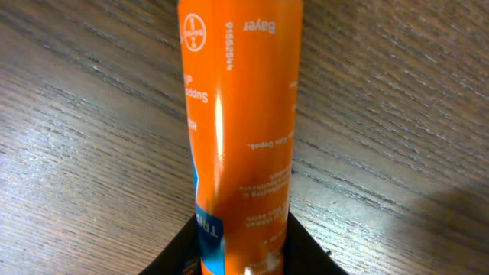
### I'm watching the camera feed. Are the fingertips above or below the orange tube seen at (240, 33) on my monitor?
below

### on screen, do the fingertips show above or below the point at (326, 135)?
below

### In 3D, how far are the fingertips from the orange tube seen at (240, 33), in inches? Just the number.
2.8

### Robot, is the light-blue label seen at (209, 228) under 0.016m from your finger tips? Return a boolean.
false

